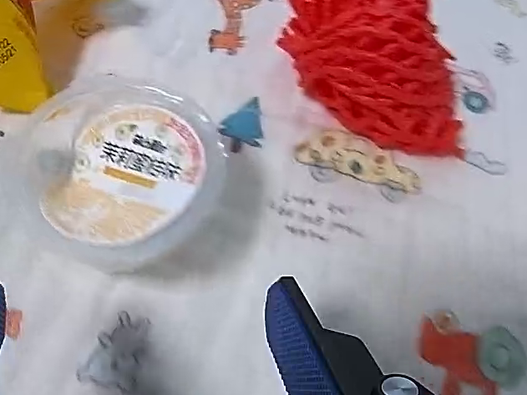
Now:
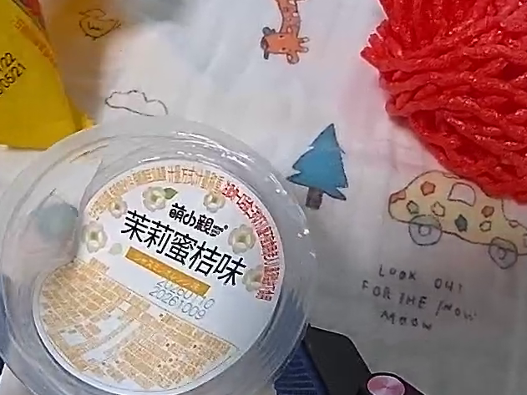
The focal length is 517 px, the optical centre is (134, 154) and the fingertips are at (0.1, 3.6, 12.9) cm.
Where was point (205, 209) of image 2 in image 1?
[155, 136]
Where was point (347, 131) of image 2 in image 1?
[268, 101]
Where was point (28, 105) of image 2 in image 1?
[17, 77]
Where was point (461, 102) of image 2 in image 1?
[341, 70]
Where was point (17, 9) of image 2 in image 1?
[15, 9]
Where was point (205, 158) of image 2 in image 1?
[157, 102]
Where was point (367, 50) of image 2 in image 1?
[280, 39]
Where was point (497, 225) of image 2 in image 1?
[388, 170]
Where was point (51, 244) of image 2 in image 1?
[48, 174]
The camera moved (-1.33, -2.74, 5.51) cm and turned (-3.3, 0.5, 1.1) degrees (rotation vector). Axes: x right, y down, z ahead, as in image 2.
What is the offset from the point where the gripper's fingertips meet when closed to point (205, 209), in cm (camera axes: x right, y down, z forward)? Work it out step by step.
Same point in image 1: (155, 136)
Lens distortion: small
Without the rotation = (155, 136) rotated by (3.3, -0.5, -1.1) degrees = (150, 106)
Parallax in y = 106 - 209 = -103 px
Pixels from centre = 106 - 154 = -48 px
Depth = (focal length × move down - pixels from centre × move ahead) / parallax = (517 × (-2.74) - (-48) × 5.51) / (-103) = (-1416.58 - (-264.48)) / (-103) = -1152.1 / (-103) = 11.2 cm
Right of the camera = (x - centre x) × depth / focal length = (205 - 134) × 11.2 / 517 = 1.5 cm
Down from the camera = (y - centre y) × depth / focal length = (209 - 154) × 11.2 / 517 = 1.2 cm
Offset = (right, down, depth) - fingertips = (1.5, 1.2, 11.2) - (0.1, 3.6, 12.9) = (1.4, -2.4, -1.7) cm
Would closing now pinch that exact spot? no
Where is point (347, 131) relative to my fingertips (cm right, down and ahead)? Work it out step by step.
Same point in image 1: (268, 101)
Lens distortion: too large to triangulate
Estimated depth ≈ 14.9 cm
Right of the camera ≈ 6.5 cm
Down from the camera ≈ -0.7 cm
Offset = (right, down, depth) - fingertips = (6.5, -0.7, 14.9) - (0.1, 3.6, 12.9) = (6.4, -4.3, 2.0) cm
Would closing now pinch that exact spot? no
